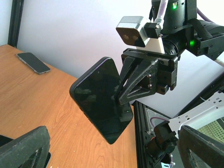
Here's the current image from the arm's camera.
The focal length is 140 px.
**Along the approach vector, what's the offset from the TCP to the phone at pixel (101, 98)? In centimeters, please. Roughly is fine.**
9 cm.

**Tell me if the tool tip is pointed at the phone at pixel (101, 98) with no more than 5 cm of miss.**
Yes.

